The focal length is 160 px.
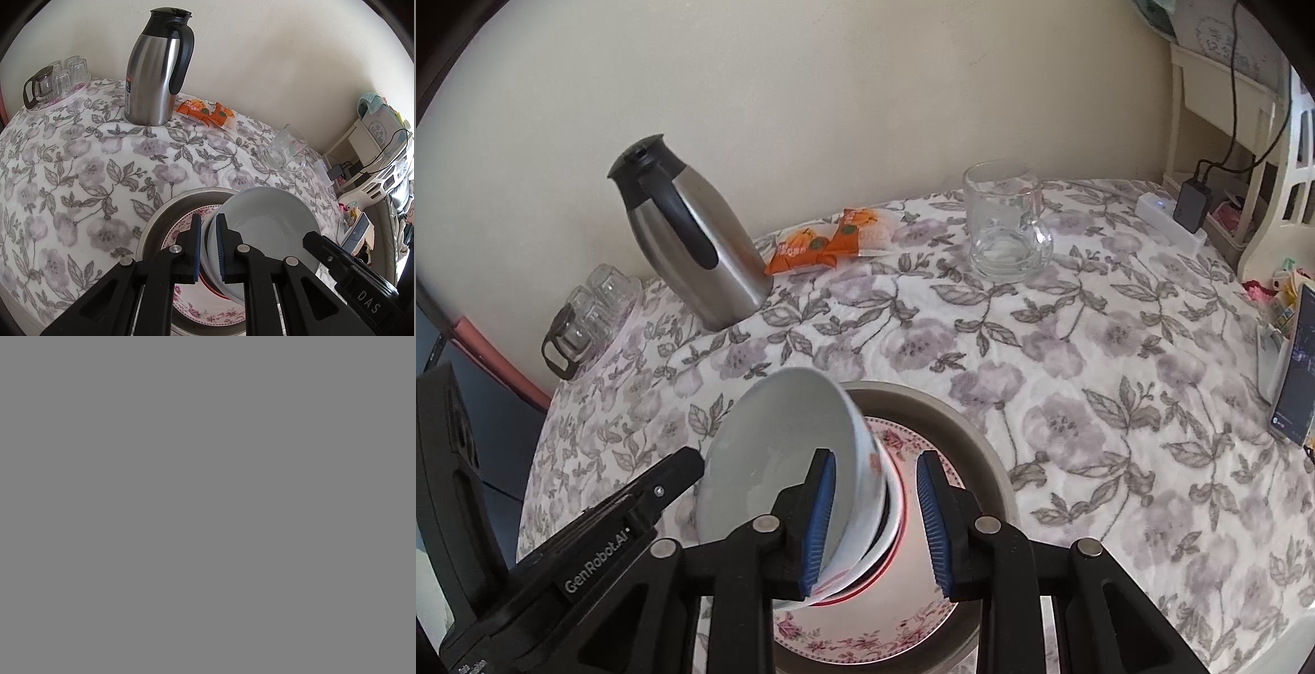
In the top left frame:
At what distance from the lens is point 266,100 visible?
503mm

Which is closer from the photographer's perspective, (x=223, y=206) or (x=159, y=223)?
(x=223, y=206)

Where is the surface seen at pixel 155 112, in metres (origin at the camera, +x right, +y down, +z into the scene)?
(-0.115, -0.147, 0.323)

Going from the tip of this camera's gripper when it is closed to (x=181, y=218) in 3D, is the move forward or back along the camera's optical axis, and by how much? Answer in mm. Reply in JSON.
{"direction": "forward", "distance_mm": 74}

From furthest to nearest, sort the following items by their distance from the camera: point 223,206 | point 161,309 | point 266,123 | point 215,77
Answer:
point 266,123 > point 215,77 > point 223,206 > point 161,309

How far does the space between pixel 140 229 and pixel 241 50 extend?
535mm

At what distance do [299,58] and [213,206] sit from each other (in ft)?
1.77

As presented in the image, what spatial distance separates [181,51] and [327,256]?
12.26 inches

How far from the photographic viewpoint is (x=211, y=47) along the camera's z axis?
1.190 feet

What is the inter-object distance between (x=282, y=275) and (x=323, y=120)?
0.72 metres

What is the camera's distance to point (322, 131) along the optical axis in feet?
1.85

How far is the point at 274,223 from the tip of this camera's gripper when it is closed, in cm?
7.6

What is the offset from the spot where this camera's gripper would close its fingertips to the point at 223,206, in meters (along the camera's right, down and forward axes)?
(0.016, -0.009, 0.013)

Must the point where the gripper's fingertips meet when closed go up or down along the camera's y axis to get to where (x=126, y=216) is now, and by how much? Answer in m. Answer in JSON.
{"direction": "down", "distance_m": 0.029}

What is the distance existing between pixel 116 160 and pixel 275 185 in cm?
37.2

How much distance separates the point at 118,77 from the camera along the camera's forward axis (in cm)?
42.3

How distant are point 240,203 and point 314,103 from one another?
600 millimetres

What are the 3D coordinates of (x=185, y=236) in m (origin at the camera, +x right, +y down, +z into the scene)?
(-0.013, 0.036, 0.093)

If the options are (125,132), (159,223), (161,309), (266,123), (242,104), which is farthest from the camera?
(266,123)

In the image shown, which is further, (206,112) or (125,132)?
(206,112)

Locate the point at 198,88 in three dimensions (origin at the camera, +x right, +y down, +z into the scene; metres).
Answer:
(-0.030, -0.308, 0.487)

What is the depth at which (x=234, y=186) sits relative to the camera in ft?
1.11

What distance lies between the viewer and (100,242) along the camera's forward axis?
0.19 m

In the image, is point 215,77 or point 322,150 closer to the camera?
point 215,77

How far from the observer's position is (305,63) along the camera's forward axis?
351 millimetres

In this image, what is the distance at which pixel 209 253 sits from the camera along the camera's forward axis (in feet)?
0.39

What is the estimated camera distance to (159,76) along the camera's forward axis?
0.830ft
